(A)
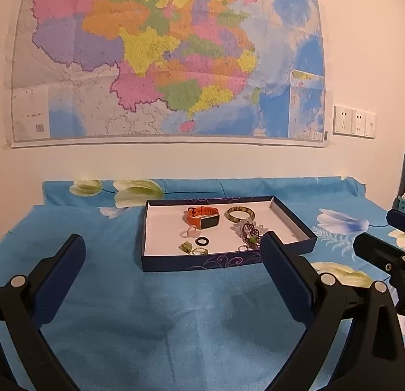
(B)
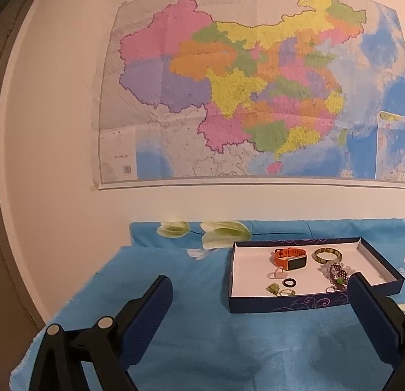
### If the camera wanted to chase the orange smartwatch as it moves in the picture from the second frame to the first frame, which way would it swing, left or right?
Left.

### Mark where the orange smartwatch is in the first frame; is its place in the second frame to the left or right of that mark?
Right.

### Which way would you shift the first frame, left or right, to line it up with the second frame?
Right.

